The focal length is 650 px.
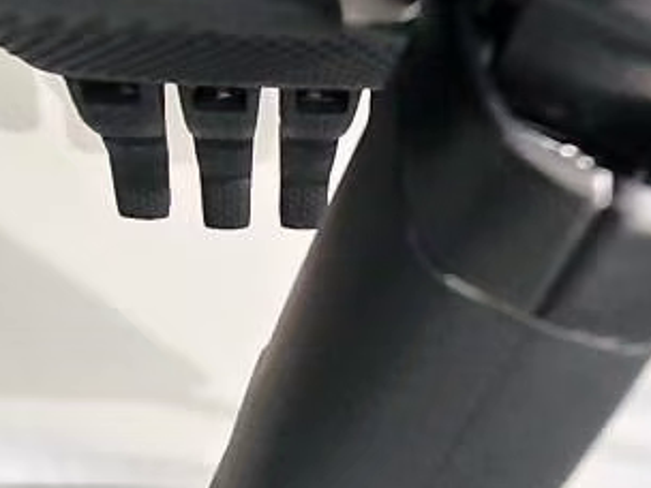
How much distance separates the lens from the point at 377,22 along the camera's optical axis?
0.205ft

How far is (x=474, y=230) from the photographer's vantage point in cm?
5.6

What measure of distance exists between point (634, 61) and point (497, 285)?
0.020 metres

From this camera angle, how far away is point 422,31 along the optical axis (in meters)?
0.060

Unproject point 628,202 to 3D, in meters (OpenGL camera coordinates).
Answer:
(0.023, 0.003, -0.053)

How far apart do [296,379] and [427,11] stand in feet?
0.123

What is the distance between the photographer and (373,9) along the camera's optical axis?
0.061 meters

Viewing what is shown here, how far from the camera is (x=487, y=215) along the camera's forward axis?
0.055 metres

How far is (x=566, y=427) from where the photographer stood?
0.062 metres

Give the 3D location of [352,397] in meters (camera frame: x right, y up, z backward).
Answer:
(0.003, -0.015, -0.063)

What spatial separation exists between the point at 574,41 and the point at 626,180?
0.012m

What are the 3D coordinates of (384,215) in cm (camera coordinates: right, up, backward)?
(0.5, 0.3, -6.1)

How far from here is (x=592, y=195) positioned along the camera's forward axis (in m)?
0.052

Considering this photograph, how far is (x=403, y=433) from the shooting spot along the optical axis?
63mm

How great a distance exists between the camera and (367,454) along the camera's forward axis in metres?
0.064
